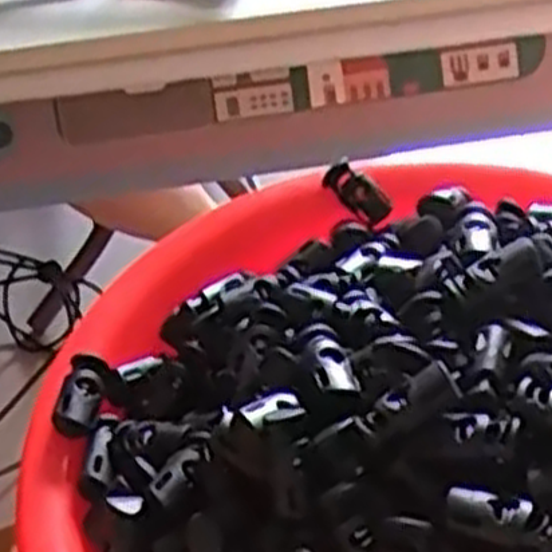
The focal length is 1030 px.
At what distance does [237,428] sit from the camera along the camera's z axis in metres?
0.28

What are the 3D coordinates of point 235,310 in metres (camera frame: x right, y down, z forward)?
(-0.013, 0.011, 0.332)

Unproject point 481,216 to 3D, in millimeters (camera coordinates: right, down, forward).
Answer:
(67, -19, 347)

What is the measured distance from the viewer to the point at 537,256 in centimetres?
30.2

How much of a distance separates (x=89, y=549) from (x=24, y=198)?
1.215ft

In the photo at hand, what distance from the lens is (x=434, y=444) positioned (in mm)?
260

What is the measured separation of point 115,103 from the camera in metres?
0.61

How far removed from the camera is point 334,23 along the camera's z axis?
0.51m

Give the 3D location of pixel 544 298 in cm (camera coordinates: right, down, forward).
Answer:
(7.5, 0.6, 29.7)

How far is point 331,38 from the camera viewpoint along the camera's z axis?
0.52m

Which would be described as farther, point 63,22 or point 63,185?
point 63,185

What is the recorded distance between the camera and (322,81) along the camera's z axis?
24.68 inches

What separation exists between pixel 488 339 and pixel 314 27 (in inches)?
10.51

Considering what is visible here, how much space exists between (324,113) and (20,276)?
478 millimetres

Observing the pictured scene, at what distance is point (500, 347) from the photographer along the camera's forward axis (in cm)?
28.3

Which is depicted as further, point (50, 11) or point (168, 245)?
point (50, 11)

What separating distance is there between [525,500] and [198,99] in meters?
0.41

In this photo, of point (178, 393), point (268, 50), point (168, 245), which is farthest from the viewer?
point (268, 50)

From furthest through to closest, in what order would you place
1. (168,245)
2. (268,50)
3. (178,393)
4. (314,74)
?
1. (314,74)
2. (268,50)
3. (168,245)
4. (178,393)

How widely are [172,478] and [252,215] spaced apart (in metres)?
0.13

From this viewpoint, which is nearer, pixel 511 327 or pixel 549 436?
pixel 549 436

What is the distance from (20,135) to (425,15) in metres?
0.24

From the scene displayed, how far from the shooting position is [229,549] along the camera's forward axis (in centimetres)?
27.6
